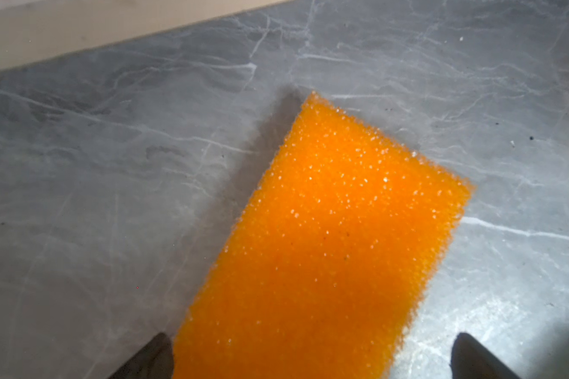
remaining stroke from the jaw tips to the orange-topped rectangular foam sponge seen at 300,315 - 0.9 cm
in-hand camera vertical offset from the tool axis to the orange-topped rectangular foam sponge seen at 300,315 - 0.6 cm up
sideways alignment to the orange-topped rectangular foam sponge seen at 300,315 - 0.4 cm to the left
